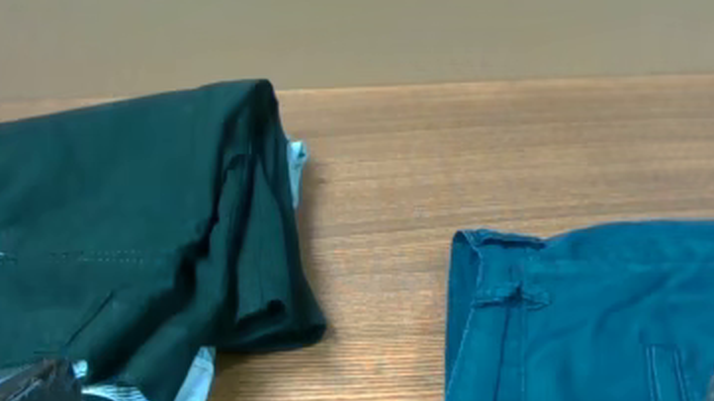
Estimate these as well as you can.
What's the z-distance of the point at (240, 356) from the camera? roughly 33.8 cm
Is it the case that the point at (317, 396) is closer to the camera than the point at (32, 22)? yes
Does the point at (254, 293) appear deeper in the image than the point at (378, 279)? no
